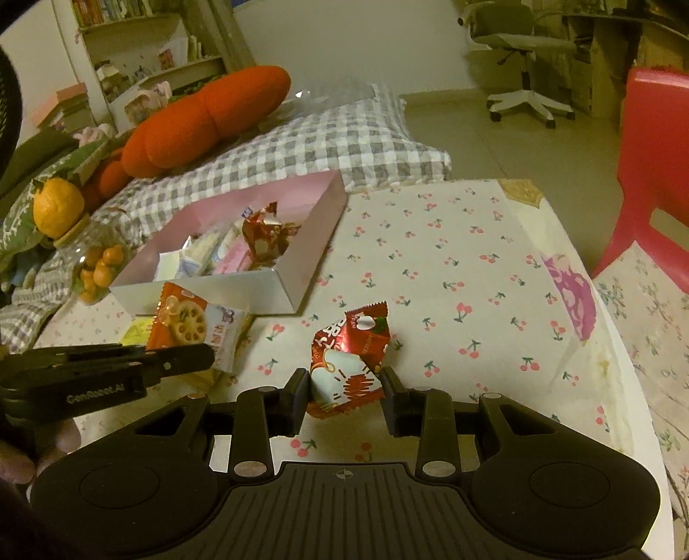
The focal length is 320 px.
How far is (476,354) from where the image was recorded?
0.204 m

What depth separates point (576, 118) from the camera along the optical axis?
4.368 feet

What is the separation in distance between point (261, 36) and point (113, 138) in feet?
4.732

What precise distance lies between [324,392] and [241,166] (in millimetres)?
419

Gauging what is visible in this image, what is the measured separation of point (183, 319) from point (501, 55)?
2.175 m

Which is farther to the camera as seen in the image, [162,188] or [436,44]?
[436,44]

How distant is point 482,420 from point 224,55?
2.227m

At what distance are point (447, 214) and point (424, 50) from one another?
2012 mm

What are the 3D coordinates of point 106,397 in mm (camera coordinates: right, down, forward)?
(-110, 46, 112)

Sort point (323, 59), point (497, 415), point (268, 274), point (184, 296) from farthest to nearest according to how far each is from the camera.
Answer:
point (323, 59) > point (268, 274) > point (184, 296) > point (497, 415)

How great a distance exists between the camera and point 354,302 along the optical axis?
0.269 m

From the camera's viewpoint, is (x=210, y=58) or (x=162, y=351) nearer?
(x=162, y=351)

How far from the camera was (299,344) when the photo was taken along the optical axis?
0.819ft

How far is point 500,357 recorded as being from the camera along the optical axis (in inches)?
7.74

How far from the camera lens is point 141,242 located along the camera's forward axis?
491mm

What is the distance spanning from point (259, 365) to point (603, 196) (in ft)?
3.971

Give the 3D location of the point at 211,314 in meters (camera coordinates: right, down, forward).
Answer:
(-0.092, 0.012, 0.205)

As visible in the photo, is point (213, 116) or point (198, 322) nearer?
point (198, 322)

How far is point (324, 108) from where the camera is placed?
22.04 inches

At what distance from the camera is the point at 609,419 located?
13.8cm

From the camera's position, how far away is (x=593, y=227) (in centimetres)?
74.0

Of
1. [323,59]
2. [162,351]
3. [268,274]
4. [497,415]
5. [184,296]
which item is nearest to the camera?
[497,415]

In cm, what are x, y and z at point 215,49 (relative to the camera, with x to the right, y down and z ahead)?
(-82.0, -156.0, 145.1)
